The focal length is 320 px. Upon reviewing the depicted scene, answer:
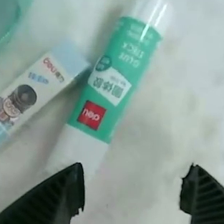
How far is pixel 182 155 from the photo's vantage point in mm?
154

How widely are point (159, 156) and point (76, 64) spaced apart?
59 millimetres

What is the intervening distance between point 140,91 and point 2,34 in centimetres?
7.3

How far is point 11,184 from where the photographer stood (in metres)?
0.15

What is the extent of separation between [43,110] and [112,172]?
45 millimetres

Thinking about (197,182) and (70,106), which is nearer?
(197,182)

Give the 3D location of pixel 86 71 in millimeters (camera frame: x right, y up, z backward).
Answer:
(-12, 19, -154)

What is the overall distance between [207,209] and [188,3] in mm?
99

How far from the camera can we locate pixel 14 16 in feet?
0.52

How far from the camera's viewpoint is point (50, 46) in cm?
15.9

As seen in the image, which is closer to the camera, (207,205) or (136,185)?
(207,205)

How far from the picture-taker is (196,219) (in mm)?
100

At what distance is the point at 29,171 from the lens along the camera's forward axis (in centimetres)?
15.4

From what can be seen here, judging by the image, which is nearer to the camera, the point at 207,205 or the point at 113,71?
the point at 207,205

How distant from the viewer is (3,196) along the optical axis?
154 mm

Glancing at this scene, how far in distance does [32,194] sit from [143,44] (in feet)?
0.26

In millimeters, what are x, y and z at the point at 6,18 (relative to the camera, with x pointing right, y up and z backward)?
(-51, 46, -159)

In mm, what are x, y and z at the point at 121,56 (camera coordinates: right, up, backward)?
(4, 25, -143)

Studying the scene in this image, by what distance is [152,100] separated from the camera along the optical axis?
157 millimetres

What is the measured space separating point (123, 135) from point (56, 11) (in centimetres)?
6.9

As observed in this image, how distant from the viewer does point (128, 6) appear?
0.506 ft
